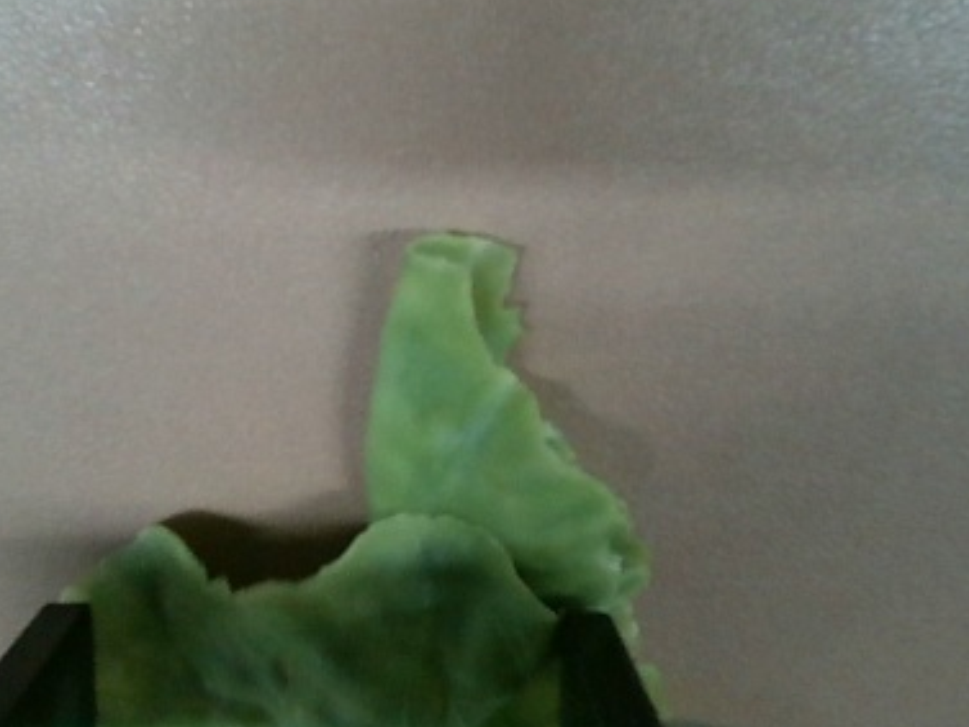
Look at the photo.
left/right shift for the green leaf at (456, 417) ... 1.9 cm right
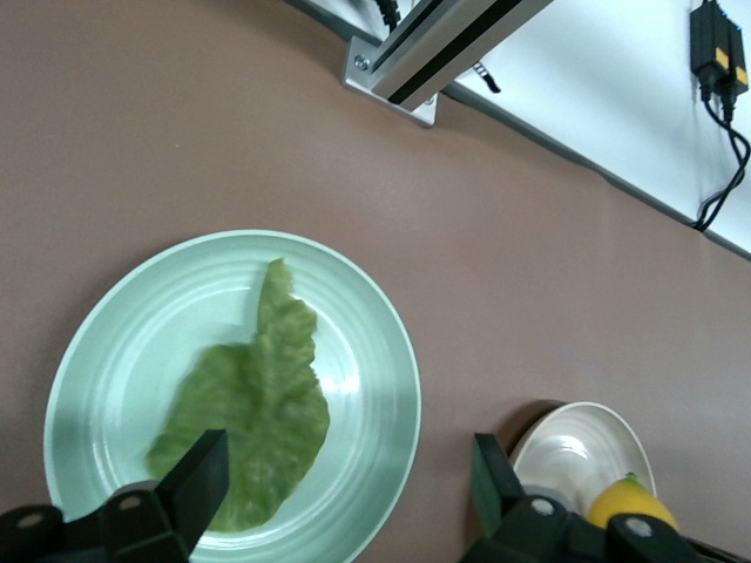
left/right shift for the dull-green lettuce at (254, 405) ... 5.9 cm left
